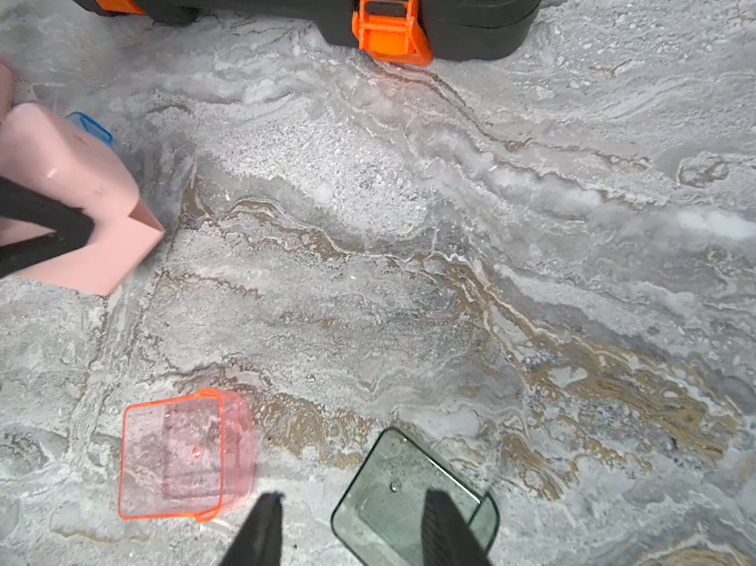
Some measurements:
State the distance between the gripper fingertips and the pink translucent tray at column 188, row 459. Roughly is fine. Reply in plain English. From the fingertips, the distance to the pink translucent tray at column 188, row 459 comes to 19 centimetres.
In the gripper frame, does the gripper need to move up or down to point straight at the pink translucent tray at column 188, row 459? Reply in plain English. For pointing at the pink translucent tray at column 188, row 459, the required vertical shift in the tool frame is down.
